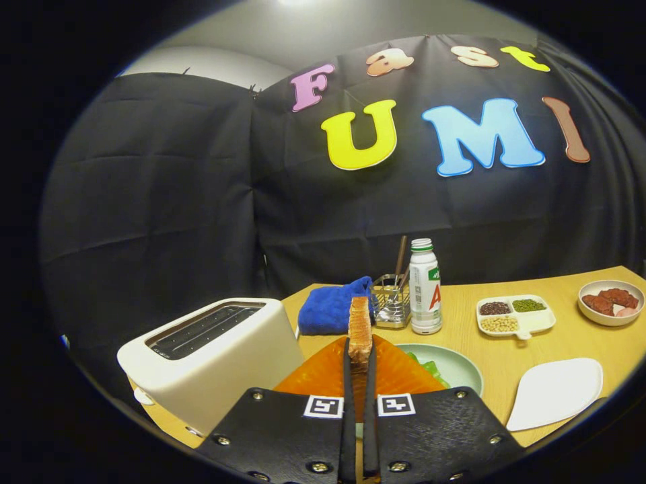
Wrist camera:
estimated depth of the toaster @ column 210, row 353 (millimetres):
131
the table @ column 510, row 356 depth from viewpoint (millimetres):
188
the blue cloth @ column 330, row 308 camera range (millimetres):
438
real distance point column 508, row 237 to the bottle @ column 424, row 288 (millimetres):
391
the bottle @ column 424, row 288 depth value (millimetres):
342
direct distance the toaster @ column 210, row 353–the pale green plate @ column 463, row 370 (millimetres):
287
straight-line distance the table @ column 510, row 356 to the blue cloth @ column 330, row 308 (millimetres):
357
